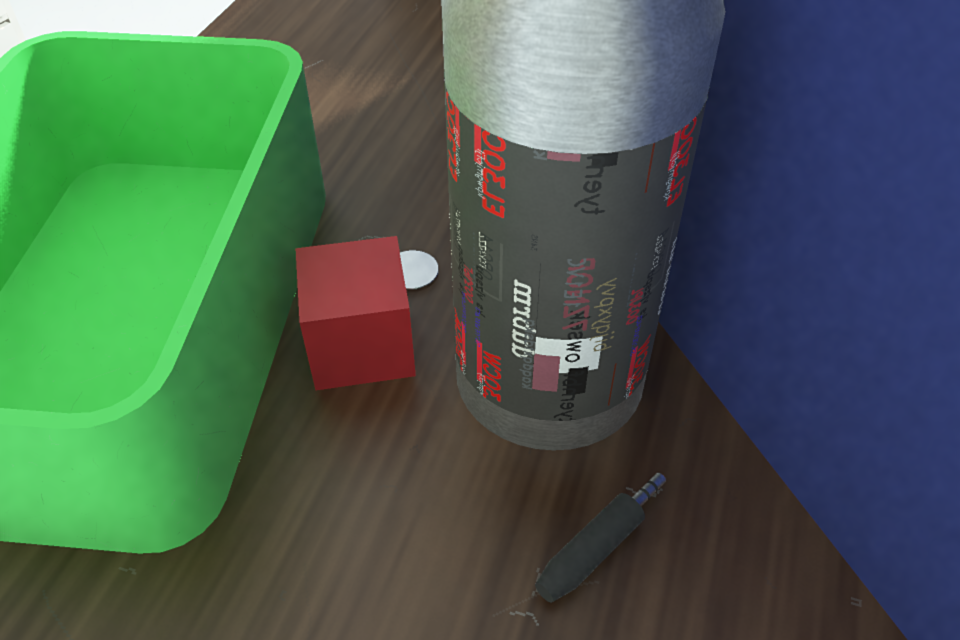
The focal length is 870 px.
the coin at pixel x=418, y=270 distance from lens: 12.1 inches.
lens-to-block at pixel x=354, y=312 distance: 10.0 inches.
pixel x=769, y=524 depth from viewpoint: 9.5 inches.
d(the block at pixel x=354, y=312, the coin at pixel x=418, y=270): 2.3 inches.
depth margin the bin at pixel x=124, y=265 over the plug at pixel x=595, y=542: 3.2 inches.
pixel x=186, y=498 depth: 9.0 inches.
pixel x=160, y=373 z-depth: 8.0 inches.
